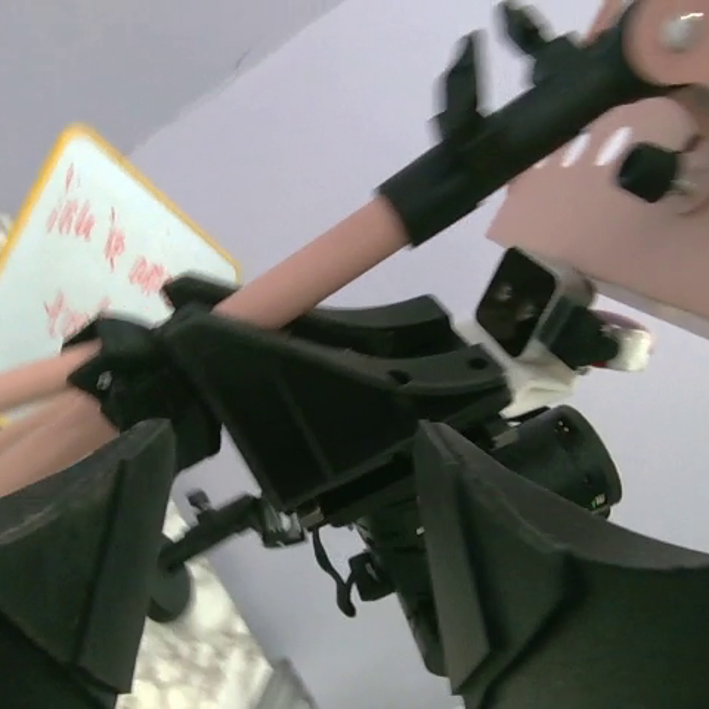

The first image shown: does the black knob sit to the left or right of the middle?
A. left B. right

B

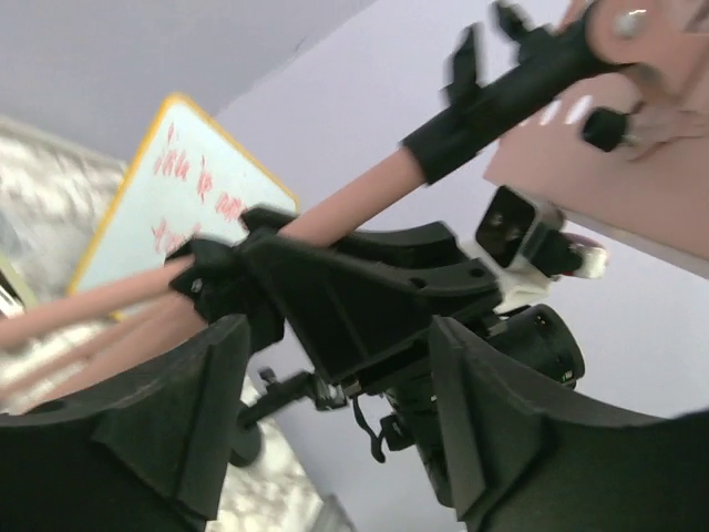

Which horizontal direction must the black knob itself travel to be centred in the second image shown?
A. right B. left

B

